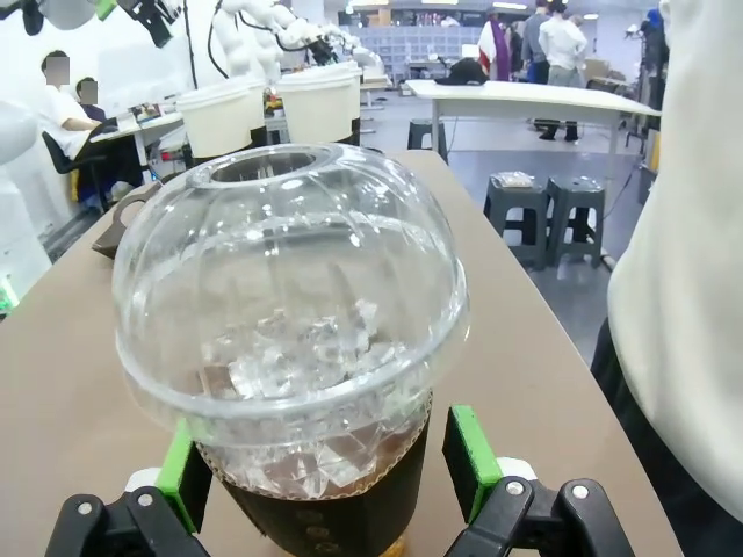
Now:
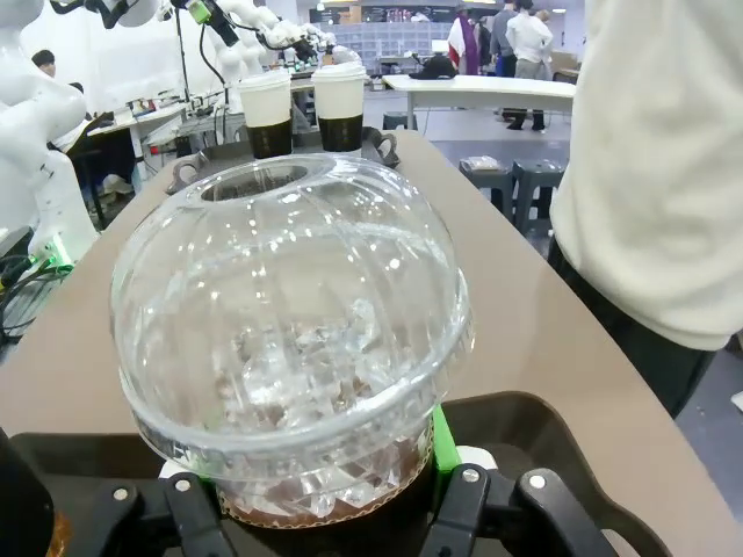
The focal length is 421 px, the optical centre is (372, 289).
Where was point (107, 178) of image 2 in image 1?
[115, 185]
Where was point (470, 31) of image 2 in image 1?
[501, 36]
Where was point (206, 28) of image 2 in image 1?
[214, 28]
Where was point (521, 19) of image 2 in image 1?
[554, 23]
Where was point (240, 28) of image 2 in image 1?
[252, 27]
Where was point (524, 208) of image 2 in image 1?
[559, 229]
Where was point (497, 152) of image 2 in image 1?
[528, 165]
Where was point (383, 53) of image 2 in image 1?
[413, 58]
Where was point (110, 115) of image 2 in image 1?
[114, 121]
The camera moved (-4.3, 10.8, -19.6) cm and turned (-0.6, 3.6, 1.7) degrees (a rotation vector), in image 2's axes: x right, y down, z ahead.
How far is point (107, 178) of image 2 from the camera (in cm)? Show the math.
Same point in image 1: (115, 185)
Lens distortion: too large to triangulate
Depth ≈ 266.6 cm
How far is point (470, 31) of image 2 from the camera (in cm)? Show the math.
Same point in image 1: (501, 36)
Lens distortion: too large to triangulate
Depth ≈ 526.5 cm
